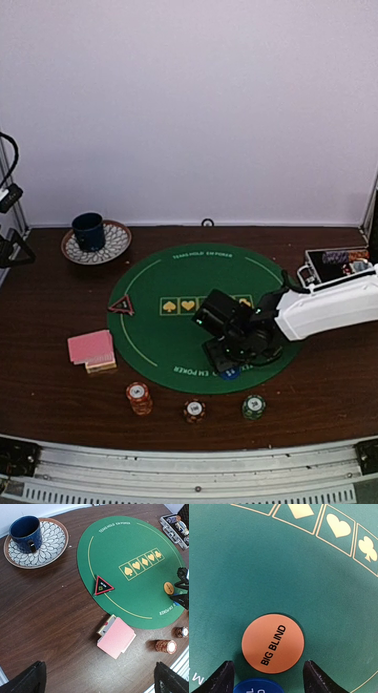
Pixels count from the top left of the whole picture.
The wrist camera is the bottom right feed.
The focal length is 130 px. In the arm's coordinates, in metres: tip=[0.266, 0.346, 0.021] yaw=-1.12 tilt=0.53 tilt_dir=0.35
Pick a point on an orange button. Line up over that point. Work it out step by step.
Orange button: at (272, 644)
Spot straight below the gripper: (268, 666)
Gap right in the picture ≈ 0.004 m
Gap up in the picture ≈ 0.019 m
Picture right, in the arm's axes = (cos(yaw), sin(yaw)) = (cos(-1.12), sin(-1.12)) = (0.436, -0.900)
Picture up, in the arm's axes = (-sin(yaw), cos(yaw)) = (0.900, 0.436)
Move = gap right × picture right + gap up × picture up = 0.004 × (0.436, -0.900) + 0.019 × (0.900, 0.436) = (0.019, 0.005) m
Target = tip + move = (0.266, 0.346) + (0.019, 0.005) = (0.285, 0.351) m
Distance to move = √(0.019² + 0.005²) = 0.01965 m
Already lined up (within 0.02 m)? 0.01965 < 0.02, so yes
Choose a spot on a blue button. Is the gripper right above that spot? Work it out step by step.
Blue button: at (256, 685)
Spot straight below the gripper: (268, 666)
Gap right in the picture ≈ -0.010 m
Gap up in the picture ≈ -0.016 m
Picture right, in the arm's axes = (cos(yaw), sin(yaw)) = (cos(-1.12), sin(-1.12)) = (0.436, -0.900)
Picture up, in the arm's axes = (-sin(yaw), cos(yaw)) = (0.900, 0.436)
Move = gap right × picture right + gap up × picture up = -0.010 × (0.436, -0.900) + (-0.016) × (0.900, 0.436) = (-0.019, 0.002) m
Target = tip + move = (0.266, 0.346) + (-0.019, 0.002) = (0.247, 0.348) m
Distance to move = √((-0.019)² + 0.002²) = 0.019 m
Lined up (within 0.02 m)? 0.019 < 0.02, so yes
